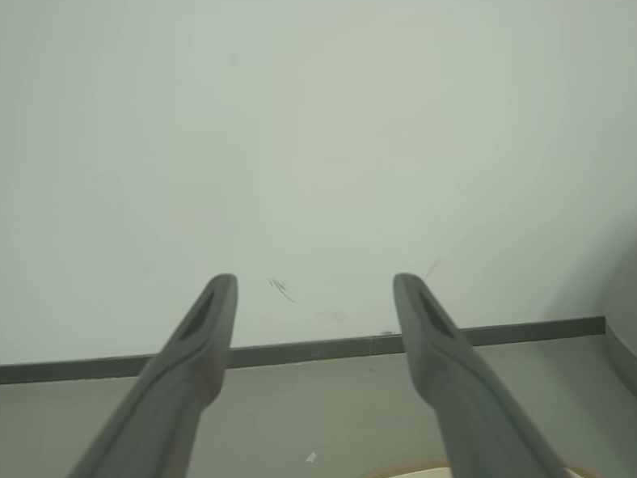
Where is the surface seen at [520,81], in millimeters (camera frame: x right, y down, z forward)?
(264, -206, 508)

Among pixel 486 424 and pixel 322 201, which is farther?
pixel 322 201

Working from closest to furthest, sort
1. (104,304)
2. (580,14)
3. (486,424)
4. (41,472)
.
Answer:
(486,424), (580,14), (41,472), (104,304)

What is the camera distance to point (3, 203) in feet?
1.792

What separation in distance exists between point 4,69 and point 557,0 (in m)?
0.669

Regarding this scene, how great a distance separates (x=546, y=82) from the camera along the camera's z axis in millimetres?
511

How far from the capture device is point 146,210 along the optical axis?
569 mm

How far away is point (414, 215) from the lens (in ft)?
1.987

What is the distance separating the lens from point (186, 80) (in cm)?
48.2

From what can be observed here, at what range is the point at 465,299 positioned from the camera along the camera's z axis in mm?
705

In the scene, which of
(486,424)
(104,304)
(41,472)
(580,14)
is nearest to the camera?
(486,424)

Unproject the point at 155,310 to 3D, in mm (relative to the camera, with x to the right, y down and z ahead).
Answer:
(-273, 121, 666)

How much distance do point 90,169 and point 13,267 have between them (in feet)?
0.730

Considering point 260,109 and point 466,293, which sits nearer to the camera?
point 260,109

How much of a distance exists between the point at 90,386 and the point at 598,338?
93.9 centimetres

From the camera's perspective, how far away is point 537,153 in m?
0.563

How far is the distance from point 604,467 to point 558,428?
0.237ft

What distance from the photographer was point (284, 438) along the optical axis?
1.949 ft

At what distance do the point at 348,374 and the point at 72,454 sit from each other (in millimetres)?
429

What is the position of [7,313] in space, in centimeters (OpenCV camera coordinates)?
(-51.3, 12.3, 64.6)

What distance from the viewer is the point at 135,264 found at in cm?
61.5

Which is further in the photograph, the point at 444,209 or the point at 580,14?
the point at 444,209

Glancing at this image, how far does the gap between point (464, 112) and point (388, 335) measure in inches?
16.26
